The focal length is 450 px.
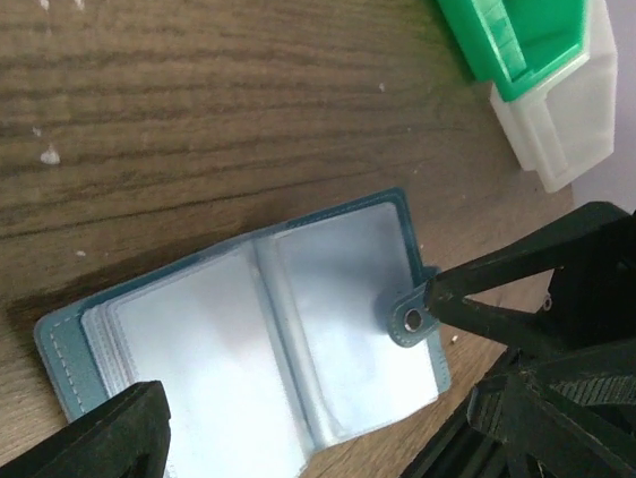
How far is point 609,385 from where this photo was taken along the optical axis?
0.103m

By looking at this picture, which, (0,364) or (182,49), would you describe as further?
(182,49)

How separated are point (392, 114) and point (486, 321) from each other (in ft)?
0.511

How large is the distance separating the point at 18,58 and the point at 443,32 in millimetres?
297

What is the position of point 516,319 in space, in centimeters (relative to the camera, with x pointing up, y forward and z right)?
(-3.2, 17.1, 7.8)

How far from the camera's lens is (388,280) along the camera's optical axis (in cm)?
19.1

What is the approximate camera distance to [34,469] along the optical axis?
0.198 ft

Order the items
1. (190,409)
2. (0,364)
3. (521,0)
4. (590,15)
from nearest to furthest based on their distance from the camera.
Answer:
(0,364), (190,409), (521,0), (590,15)

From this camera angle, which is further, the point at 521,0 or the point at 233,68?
the point at 521,0

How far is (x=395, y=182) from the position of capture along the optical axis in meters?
0.275

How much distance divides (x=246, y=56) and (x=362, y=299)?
117mm

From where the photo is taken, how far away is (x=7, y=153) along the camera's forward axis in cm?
12.8

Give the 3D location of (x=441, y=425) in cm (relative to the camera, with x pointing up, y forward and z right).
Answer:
(-12.7, 29.6, 8.4)

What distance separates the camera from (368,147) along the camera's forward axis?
0.840ft

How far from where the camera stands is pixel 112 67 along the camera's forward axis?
0.152 meters

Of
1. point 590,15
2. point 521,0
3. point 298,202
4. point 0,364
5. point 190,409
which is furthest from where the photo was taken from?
point 590,15

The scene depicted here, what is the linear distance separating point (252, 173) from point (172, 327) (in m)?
0.078

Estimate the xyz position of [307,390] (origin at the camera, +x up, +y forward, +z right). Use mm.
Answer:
(-64, 186, -4)

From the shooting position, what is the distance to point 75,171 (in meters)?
0.141

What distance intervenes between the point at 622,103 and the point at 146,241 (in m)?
0.666

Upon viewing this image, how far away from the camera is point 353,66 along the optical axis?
252 millimetres

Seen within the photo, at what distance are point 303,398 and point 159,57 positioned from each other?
146 mm

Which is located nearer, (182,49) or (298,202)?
(182,49)
